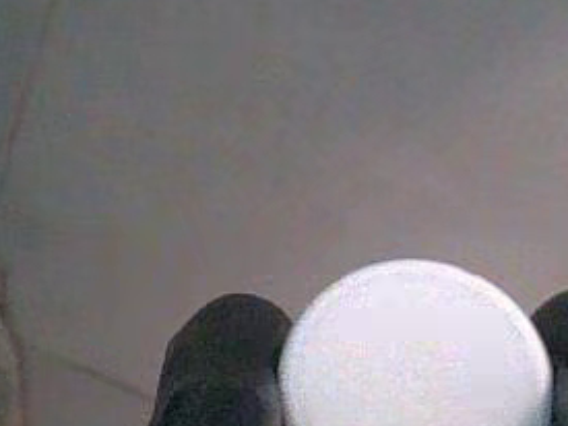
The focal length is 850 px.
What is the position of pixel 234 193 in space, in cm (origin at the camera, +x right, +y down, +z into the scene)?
(-3.9, -1.5, 69.8)

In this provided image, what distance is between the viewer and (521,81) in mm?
627

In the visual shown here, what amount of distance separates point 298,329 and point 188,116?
634 mm

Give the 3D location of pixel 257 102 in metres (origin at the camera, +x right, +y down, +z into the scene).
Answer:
(-0.020, -0.088, 0.691)

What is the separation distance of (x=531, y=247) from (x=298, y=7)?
0.26m

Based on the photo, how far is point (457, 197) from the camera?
2.091 ft

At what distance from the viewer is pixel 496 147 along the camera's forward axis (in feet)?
2.07

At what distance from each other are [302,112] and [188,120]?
98 mm

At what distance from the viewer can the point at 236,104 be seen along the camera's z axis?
2.286 feet

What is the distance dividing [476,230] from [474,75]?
4.59 inches

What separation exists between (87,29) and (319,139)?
0.22 m

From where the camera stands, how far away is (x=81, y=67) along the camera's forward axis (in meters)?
0.74

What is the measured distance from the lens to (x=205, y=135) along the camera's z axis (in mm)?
706

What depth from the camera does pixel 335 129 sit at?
66.9cm

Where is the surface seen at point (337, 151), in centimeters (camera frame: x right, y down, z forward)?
(4.4, -4.8, 66.9)

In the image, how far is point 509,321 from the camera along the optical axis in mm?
86

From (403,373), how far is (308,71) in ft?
1.99

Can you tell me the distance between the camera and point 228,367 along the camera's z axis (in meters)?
0.08
